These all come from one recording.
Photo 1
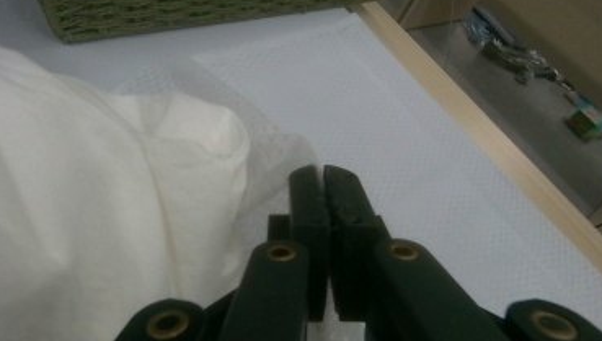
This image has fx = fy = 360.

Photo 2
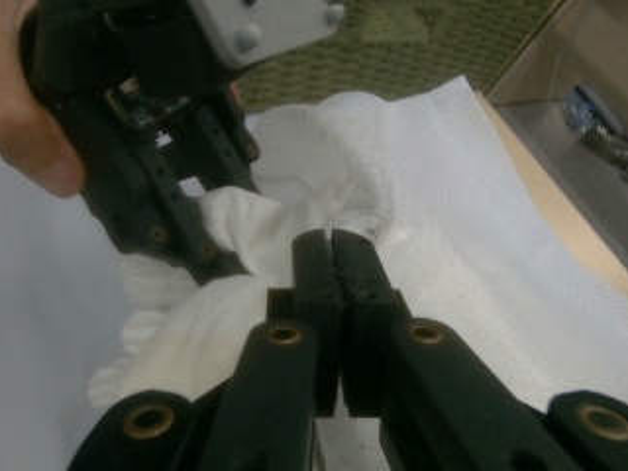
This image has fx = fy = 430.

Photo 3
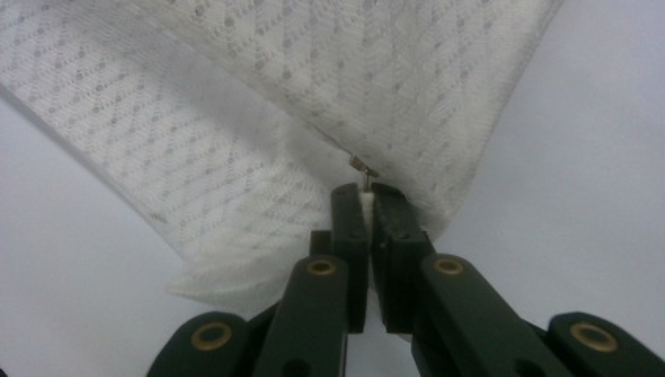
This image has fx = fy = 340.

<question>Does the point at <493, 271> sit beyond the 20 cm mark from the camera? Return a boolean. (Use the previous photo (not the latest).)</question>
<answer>true</answer>
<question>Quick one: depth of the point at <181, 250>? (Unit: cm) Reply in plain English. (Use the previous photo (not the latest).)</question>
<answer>The depth of the point at <181, 250> is 15.9 cm.</answer>
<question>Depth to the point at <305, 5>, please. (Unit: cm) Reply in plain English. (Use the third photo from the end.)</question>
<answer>From where the picture was taken, the point at <305, 5> is about 38.1 cm away.</answer>
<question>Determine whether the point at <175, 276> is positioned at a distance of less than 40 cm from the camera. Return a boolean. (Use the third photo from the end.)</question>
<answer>true</answer>
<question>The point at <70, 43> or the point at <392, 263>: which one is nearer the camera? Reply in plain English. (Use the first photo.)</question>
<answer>Between the point at <70, 43> and the point at <392, 263>, the one closer to the camera is the point at <392, 263>.</answer>
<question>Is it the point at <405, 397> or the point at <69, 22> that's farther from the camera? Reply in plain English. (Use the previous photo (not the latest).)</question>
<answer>Between the point at <405, 397> and the point at <69, 22>, the one lying at greater depth is the point at <69, 22>.</answer>
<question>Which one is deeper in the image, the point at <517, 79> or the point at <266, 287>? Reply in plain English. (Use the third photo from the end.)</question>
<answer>Out of the point at <266, 287> and the point at <517, 79>, the one further from the camera is the point at <517, 79>.</answer>
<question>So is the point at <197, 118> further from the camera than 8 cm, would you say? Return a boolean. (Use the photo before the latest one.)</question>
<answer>true</answer>
